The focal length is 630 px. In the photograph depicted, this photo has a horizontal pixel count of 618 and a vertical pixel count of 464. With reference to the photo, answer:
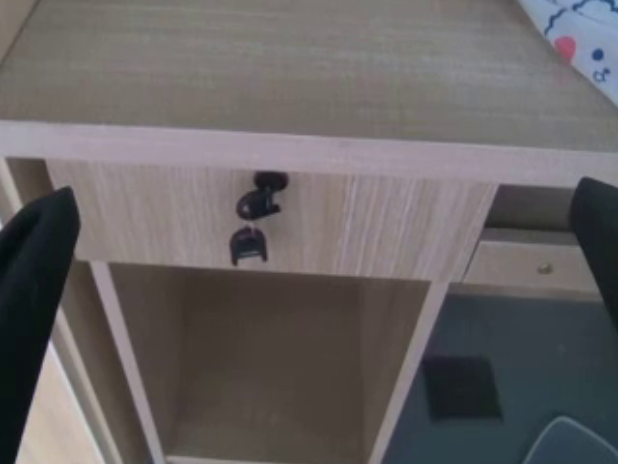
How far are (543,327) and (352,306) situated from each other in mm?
367

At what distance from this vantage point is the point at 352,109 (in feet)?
1.23

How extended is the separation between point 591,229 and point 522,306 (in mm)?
1054

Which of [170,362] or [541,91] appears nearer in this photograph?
[541,91]

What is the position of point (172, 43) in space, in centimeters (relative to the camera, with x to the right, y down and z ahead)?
(-8.9, -12.2, 40.7)

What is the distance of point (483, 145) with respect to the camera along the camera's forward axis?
36.1 cm

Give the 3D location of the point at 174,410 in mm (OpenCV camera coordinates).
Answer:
(-177, 237, 816)

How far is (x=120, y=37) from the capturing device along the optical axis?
40.8 centimetres

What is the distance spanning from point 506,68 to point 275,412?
580 mm

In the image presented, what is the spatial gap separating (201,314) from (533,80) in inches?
25.04

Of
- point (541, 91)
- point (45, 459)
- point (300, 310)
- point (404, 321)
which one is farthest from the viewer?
point (300, 310)

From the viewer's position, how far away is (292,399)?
0.86 metres

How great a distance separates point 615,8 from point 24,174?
1.243 feet

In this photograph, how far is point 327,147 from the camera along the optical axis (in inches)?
14.19

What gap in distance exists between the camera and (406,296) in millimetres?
606

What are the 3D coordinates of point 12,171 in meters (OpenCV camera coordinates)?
(-0.192, -0.039, 0.394)

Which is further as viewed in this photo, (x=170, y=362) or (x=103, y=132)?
(x=170, y=362)

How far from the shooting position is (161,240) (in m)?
0.44

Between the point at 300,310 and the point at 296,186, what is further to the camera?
the point at 300,310

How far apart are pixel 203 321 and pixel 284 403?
169 millimetres

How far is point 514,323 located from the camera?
1.10 m

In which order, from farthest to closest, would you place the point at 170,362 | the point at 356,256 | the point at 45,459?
the point at 170,362 > the point at 45,459 > the point at 356,256

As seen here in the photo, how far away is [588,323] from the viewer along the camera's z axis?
3.641ft
